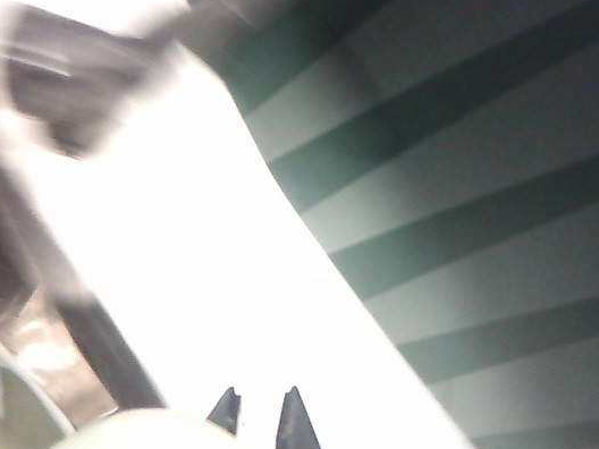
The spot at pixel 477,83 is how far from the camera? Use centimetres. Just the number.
27
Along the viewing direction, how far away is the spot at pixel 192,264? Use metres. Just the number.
0.35
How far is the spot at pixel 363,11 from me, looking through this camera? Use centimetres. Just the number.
28
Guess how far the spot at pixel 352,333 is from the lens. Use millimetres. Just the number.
364
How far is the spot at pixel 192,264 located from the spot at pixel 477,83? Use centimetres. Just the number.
21
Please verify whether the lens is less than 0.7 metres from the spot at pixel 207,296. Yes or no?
Yes
